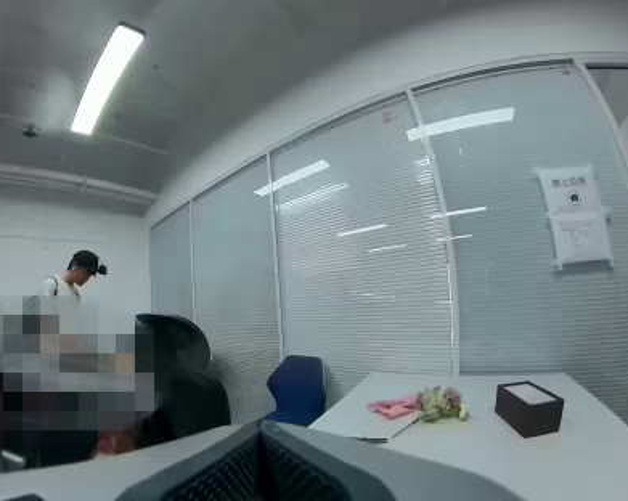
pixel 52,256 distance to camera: 6 ft
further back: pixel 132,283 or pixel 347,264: pixel 132,283
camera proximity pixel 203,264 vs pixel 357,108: pixel 357,108
